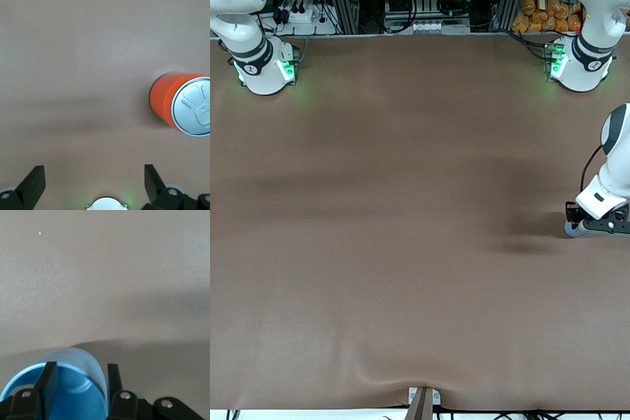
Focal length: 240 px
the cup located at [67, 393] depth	0.26 m
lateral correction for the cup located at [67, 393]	left
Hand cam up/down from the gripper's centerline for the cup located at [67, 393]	down
